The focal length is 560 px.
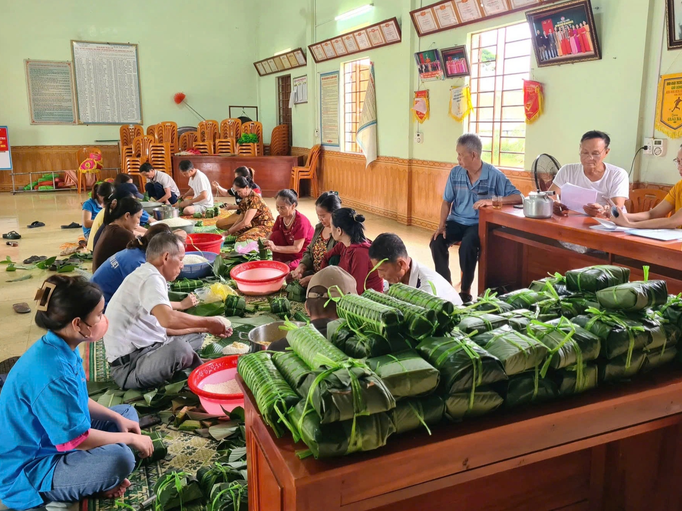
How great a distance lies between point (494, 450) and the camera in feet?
4.37

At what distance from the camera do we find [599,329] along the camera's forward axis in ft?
4.88

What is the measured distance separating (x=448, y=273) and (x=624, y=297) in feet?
11.0

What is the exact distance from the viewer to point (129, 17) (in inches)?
533

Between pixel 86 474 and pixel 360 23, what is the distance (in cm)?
874

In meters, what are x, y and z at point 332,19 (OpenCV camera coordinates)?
(-0.16, -4.45, 10.48)

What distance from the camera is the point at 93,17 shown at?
13270mm

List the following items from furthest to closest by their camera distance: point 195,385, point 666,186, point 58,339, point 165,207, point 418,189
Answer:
point 418,189
point 165,207
point 666,186
point 195,385
point 58,339

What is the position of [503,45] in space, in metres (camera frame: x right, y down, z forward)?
(1.91, -2.48, 6.51)

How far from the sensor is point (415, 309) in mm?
1452

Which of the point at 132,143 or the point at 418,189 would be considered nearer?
the point at 418,189

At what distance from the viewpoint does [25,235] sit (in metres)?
7.85

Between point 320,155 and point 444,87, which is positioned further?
point 320,155

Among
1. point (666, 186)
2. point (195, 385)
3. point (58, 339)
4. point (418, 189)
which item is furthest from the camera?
point (418, 189)

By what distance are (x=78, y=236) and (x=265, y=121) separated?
7977 millimetres

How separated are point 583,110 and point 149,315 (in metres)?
4.31

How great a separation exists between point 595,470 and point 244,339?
2.44 metres

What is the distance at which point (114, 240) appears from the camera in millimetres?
4096

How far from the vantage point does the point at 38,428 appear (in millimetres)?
2091

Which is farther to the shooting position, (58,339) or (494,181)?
(494,181)

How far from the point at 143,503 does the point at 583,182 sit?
3.58 metres

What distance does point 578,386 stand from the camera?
1.44 meters

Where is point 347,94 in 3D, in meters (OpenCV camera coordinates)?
(0.13, -3.03, 10.44)
